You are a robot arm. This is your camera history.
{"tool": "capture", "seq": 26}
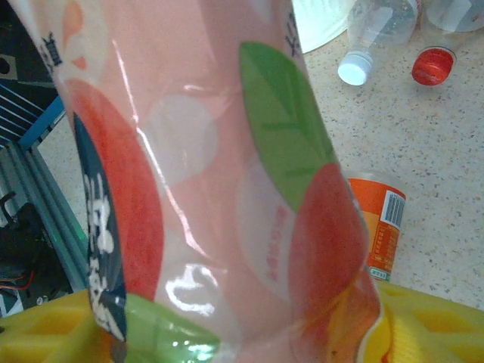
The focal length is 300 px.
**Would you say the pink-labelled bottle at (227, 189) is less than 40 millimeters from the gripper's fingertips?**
No

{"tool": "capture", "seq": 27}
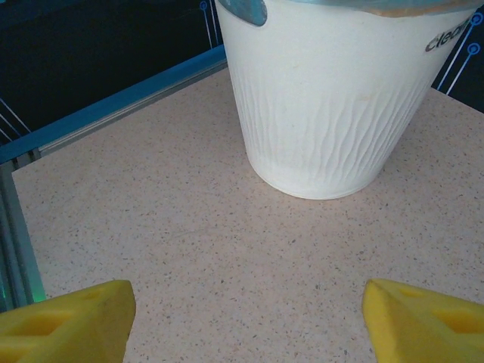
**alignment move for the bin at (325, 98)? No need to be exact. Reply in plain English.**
74 millimeters to the right and 22 millimeters up in the tool frame.

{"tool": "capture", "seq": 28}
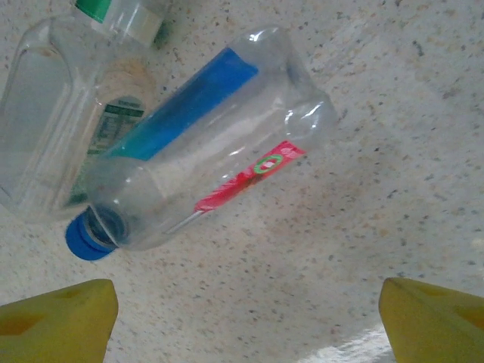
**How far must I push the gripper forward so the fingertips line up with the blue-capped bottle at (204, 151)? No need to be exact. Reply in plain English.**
48 millimeters along the approach axis.

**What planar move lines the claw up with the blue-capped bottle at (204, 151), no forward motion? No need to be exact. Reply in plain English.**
Roughly 18 millimeters to the left and 30 millimeters up.

